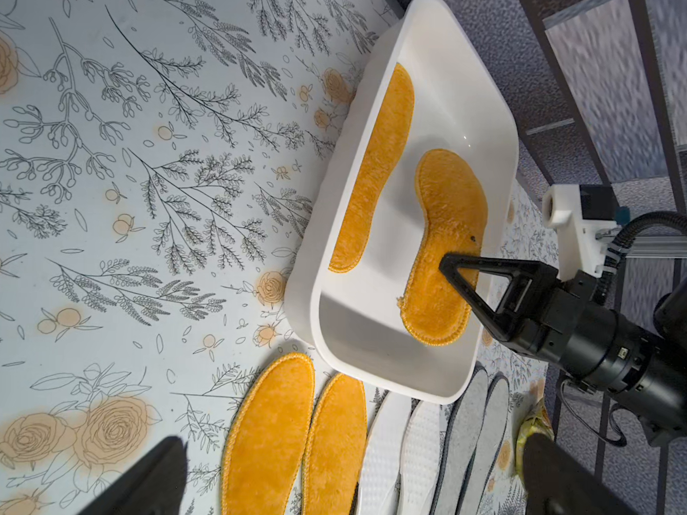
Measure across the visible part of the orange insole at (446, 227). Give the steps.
True size ~ 18.8 cm
Opposite edges: (432, 344), (456, 155)
Apparent size = sqrt((456 - 432)**2 + (344 - 155)**2) = 191 px
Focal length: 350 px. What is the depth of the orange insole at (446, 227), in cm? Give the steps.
Distance = focal length * true size / apparent size = 350 * 18.8 / 191 = 34.5 cm
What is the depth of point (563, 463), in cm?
7.6
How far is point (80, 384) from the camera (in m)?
0.219
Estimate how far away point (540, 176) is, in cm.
66.7
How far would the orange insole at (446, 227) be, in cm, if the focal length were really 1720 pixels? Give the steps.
Distance = focal length * true size / apparent size = 1720 * 18.8 / 191 = 169.3 cm
